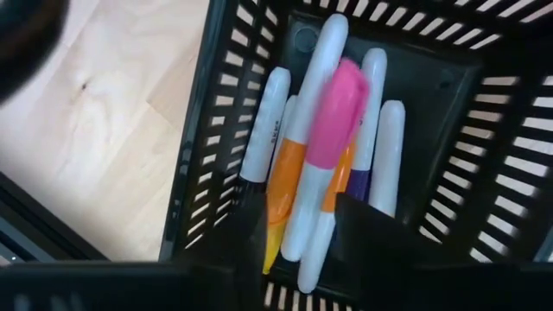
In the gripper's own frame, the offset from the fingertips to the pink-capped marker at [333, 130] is 1.1 cm right, 2.9 cm up and 0.7 cm forward.
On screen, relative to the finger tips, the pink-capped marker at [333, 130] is higher.
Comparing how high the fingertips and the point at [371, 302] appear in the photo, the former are higher.
